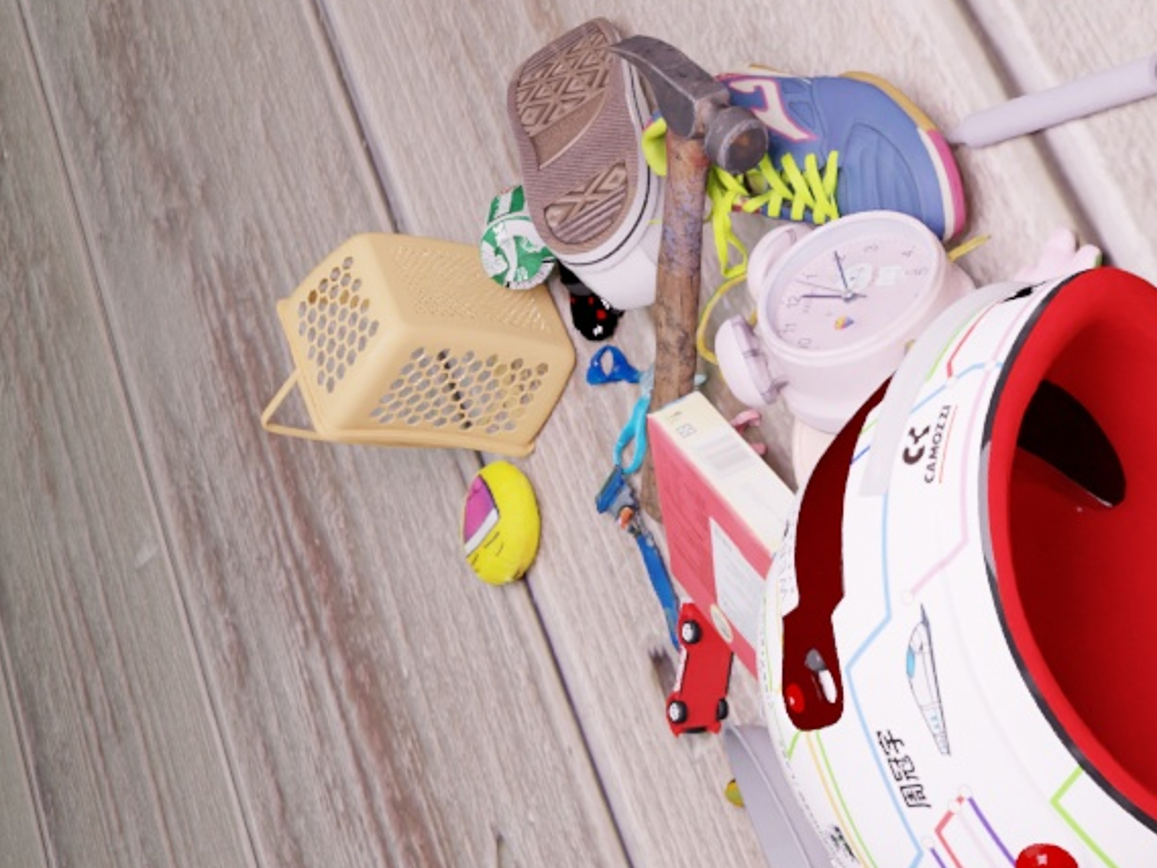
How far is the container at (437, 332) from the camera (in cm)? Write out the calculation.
Edge pixels: (287, 348), (576, 350)
Actual size across the line of sight ≈ 20.7 cm
Size in the image = √((576 - 287)² + (350 - 348)²) = 289 px
Focal length ≈ 1870 px
Distance = focal length · actual size / size in the image = 1870 · 20.7 / 289 = 133.9 cm
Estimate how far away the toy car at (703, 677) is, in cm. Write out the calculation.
Edge pixels: (696, 604), (682, 735)
Actual size across the line of sight ≈ 8.5 cm
Size in the image = √((696 - 682)² + (735 - 604)²) = 132 px
Distance = focal length · actual size / size in the image = 1870 · 8.5 / 132 = 120.4 cm
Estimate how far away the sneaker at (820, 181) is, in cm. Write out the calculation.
Edge pixels: (712, 189), (965, 189)
Actual size across the line of sight ≈ 14.4 cm
Size in the image = 965 - 712 = 253 px
Distance = focal length · actual size / size in the image = 1870 · 14.4 / 253 = 106.4 cm
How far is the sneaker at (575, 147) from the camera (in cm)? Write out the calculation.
Edge pixels: (578, 25), (626, 311)
Actual size across the line of sight ≈ 19.1 cm
Size in the image = √((626 - 578)² + (311 - 25)²) = 290 px
Distance = focal length · actual size / size in the image = 1870 · 19.1 / 290 = 123.2 cm
